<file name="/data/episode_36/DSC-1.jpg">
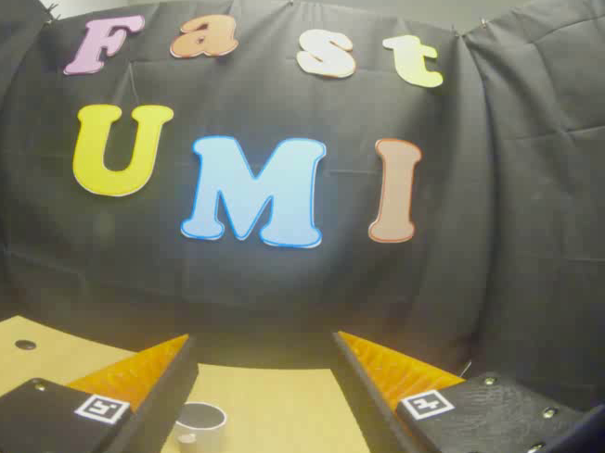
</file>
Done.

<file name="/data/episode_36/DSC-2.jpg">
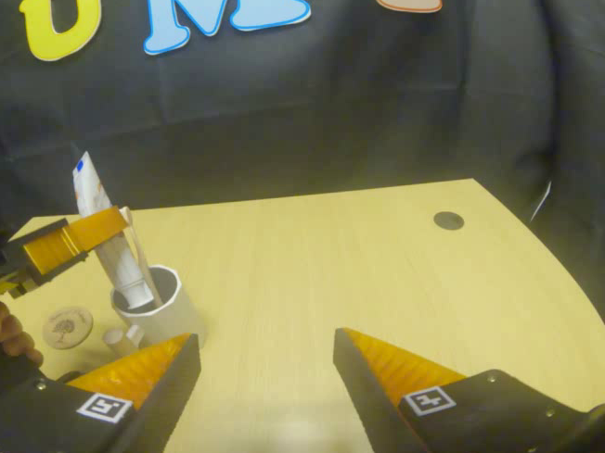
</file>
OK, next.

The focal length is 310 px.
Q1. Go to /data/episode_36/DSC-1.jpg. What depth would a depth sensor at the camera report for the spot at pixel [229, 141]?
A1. 76.1 centimetres

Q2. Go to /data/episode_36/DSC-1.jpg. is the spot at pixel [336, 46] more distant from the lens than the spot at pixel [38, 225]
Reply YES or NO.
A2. YES

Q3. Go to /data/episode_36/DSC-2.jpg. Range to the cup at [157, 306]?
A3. 27.0 centimetres

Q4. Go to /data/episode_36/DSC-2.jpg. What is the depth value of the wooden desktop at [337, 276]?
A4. 40.7 centimetres

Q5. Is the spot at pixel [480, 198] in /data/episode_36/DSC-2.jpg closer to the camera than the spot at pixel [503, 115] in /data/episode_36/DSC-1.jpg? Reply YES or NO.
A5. YES

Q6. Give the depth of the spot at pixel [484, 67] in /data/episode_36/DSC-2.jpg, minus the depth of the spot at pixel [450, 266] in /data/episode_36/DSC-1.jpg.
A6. -34.1 centimetres

